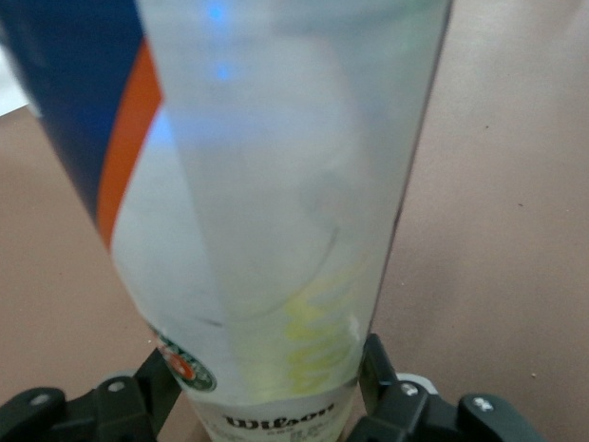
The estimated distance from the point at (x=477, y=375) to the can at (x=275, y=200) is 19.9 cm.
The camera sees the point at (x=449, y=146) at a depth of 37.7 cm.
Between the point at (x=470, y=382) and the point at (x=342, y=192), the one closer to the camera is the point at (x=342, y=192).
